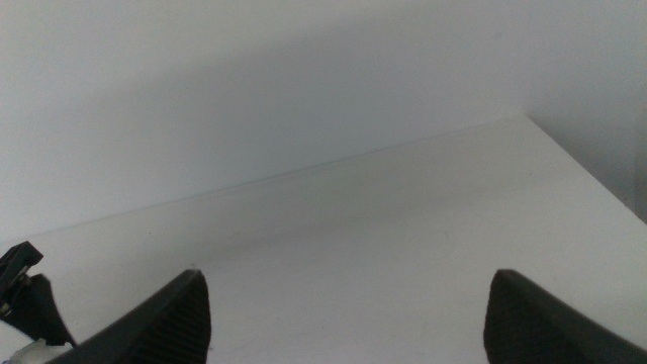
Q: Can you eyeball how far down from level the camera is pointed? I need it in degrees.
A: 25°
